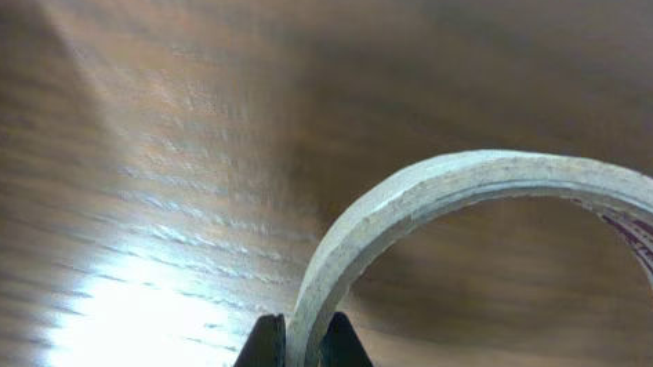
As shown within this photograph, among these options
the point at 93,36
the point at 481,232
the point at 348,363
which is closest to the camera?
the point at 348,363

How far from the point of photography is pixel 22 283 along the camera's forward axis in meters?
0.129

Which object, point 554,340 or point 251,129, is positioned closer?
point 251,129

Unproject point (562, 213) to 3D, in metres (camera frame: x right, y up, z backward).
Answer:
(0.078, -0.010, -0.149)

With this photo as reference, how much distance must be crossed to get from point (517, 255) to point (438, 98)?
58mm

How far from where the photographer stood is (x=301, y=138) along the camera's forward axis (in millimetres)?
136

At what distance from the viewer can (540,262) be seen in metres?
0.150

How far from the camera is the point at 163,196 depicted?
0.132 meters

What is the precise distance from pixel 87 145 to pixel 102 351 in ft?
0.206

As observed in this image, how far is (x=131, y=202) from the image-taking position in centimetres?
13.1

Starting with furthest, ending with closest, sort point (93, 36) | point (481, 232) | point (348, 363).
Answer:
point (481, 232), point (93, 36), point (348, 363)

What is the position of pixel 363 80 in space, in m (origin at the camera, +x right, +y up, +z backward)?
(0.011, 0.031, -0.137)

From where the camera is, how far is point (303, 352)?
79 mm

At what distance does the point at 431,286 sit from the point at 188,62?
10.2cm

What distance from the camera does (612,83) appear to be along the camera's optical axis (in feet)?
0.484

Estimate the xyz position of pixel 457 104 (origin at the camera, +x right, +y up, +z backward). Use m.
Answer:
(0.041, 0.025, -0.141)

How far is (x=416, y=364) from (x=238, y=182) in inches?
3.28

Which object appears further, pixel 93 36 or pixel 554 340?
pixel 554 340

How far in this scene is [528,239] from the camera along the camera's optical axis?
149mm

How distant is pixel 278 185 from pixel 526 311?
0.306 feet

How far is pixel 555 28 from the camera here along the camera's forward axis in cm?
14.3

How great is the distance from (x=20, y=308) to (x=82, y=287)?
19 millimetres

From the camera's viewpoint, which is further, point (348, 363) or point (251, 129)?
point (251, 129)
